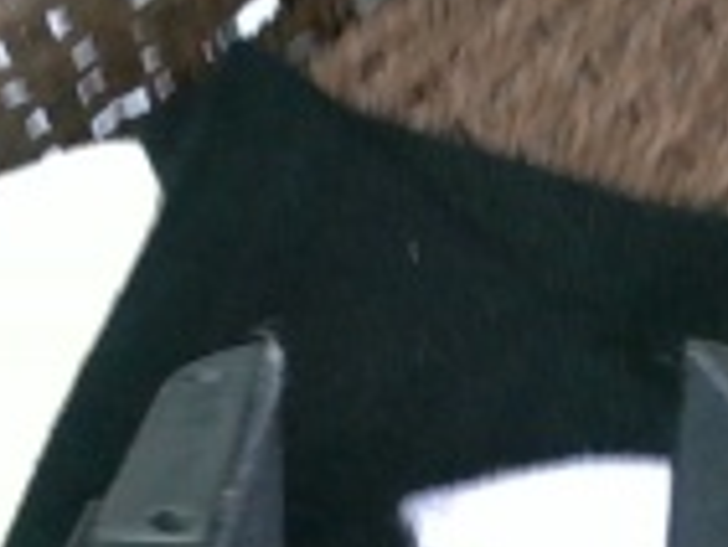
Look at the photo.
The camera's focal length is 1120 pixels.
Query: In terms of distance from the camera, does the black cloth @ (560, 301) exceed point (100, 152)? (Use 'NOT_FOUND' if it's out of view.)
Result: no
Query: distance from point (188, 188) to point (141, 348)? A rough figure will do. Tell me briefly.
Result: The distance is about 1 inch.
